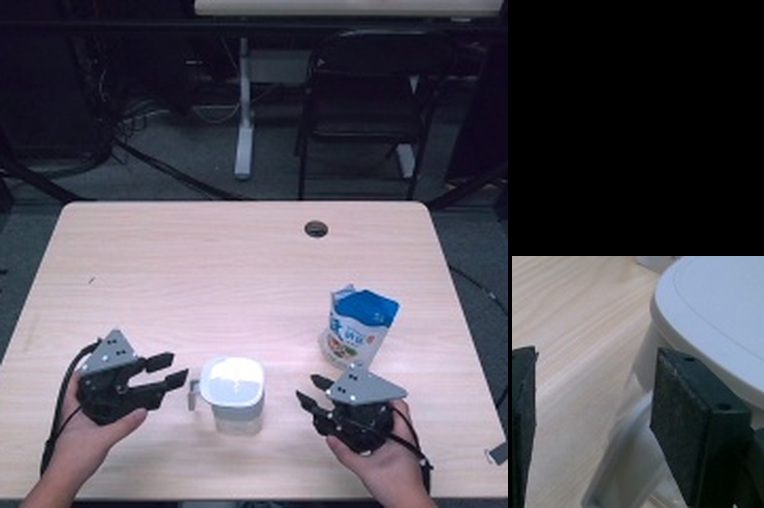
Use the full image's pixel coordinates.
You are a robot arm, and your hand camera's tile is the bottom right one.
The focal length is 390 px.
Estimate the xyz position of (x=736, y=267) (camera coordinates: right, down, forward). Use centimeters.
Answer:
(3.6, -4.3, 15.4)

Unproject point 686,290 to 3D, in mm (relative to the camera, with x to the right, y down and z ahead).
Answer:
(16, -31, 138)

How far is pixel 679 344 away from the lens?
0.418 feet

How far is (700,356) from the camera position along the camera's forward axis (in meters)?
0.117

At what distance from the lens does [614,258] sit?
342 millimetres

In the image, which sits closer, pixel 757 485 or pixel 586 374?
pixel 757 485

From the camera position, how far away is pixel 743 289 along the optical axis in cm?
14.6

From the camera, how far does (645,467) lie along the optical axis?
0.141m

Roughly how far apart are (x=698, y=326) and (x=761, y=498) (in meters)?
0.067

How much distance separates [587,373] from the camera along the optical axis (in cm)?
25.4

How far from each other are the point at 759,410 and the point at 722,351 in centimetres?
2.1

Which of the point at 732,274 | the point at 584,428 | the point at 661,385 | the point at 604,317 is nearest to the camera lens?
the point at 661,385

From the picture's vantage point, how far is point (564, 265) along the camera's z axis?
31.9 centimetres

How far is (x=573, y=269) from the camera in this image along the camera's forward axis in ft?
1.044

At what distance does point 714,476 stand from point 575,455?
0.462 ft

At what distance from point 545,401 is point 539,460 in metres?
0.040

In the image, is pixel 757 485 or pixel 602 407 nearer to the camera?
pixel 757 485
